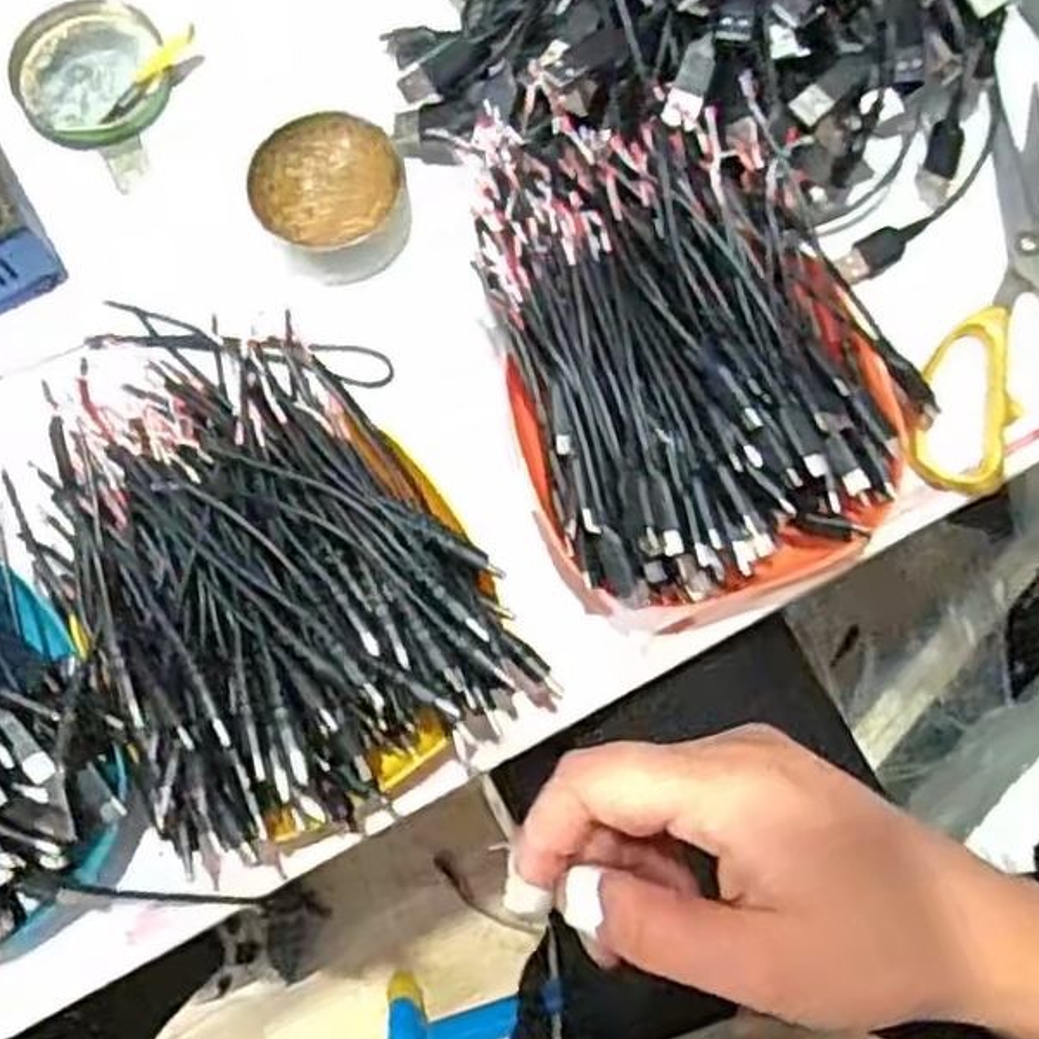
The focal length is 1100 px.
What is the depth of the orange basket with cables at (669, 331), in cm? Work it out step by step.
Edges: (683, 123), (683, 616)
Physical size ≈ 18.4 cm
Apparent size = 616 − 123 = 493 px
Depth = focal length × physical size ÷ apparent size = 1100 × 18.4 ÷ 493 = 41.1 cm
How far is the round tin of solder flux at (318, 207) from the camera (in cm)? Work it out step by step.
Edges: (328, 111), (328, 283)
Physical size ≈ 7.2 cm
Apparent size = 283 − 111 = 172 px
Depth = focal length × physical size ÷ apparent size = 1100 × 7.2 ÷ 172 = 46.0 cm
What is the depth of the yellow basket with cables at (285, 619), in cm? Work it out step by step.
Edges: (90, 351), (388, 792)
Physical size ≈ 18.9 cm
Apparent size = √((388 − 90)² + (792 − 351)²) = 532 px
Depth = focal length × physical size ÷ apparent size = 1100 × 18.9 ÷ 532 = 39.1 cm
